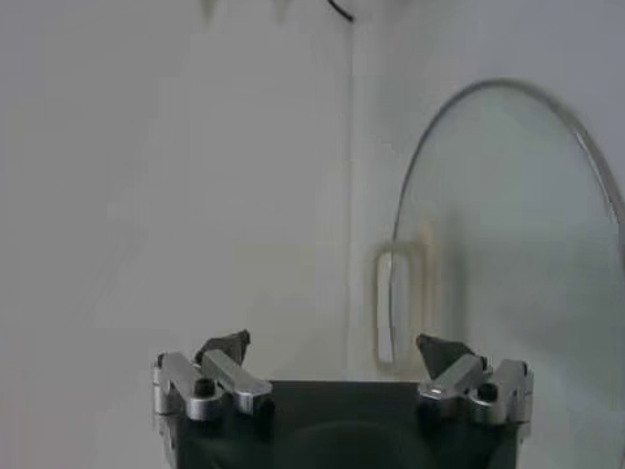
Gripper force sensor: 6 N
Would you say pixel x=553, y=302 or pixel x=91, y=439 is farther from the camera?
Pixel x=91, y=439.
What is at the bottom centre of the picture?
A robot gripper
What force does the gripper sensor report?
6 N
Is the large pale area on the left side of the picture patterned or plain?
Plain
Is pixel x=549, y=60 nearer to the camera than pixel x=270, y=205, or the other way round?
Pixel x=549, y=60.
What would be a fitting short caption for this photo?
Gripper facing a pale surface and a clear rounded object
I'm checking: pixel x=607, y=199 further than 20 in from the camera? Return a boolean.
False
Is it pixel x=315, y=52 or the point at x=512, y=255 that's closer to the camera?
The point at x=512, y=255.
